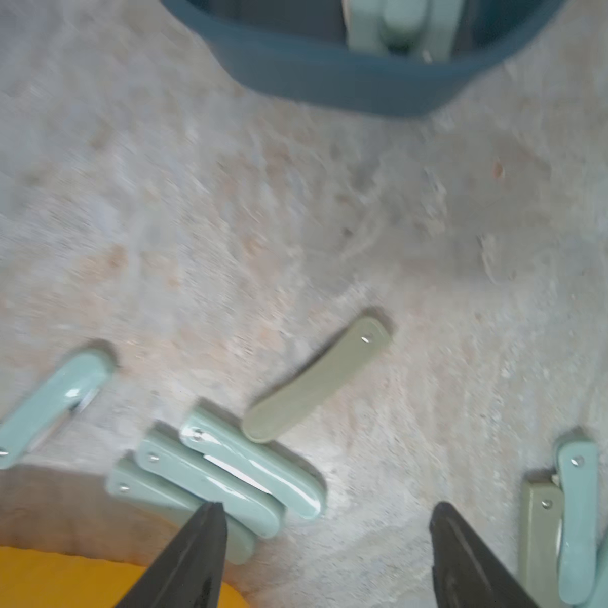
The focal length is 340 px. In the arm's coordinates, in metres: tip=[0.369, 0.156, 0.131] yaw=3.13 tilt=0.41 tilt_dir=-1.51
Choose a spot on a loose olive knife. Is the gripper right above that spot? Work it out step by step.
Loose olive knife: pixel (317, 382)
Going straight down, the gripper lands at: (333, 395)
Gap right in the image ≈ -0.010 m
Gap up in the image ≈ 0.008 m
Image right, in the arm's axes = (cos(yaw), sin(yaw)) = (cos(3.13), sin(3.13)) = (-1.000, 0.012)
Image up, in the arm's axes = (-sin(yaw), cos(yaw)) = (-0.012, -1.000)
Move = gap right * image right + gap up * image up = -0.010 * (-1.000, 0.012) + 0.008 * (-0.012, -1.000) = (0.010, -0.008) m
Goal = tip + move = (0.369, 0.156) + (0.010, -0.008) = (0.379, 0.148) m
Distance to move = sqrt(0.010^2 + (-0.008)^2) = 0.013 m
Lined up (within 0.02 m)? 0.013 < 0.02, so yes
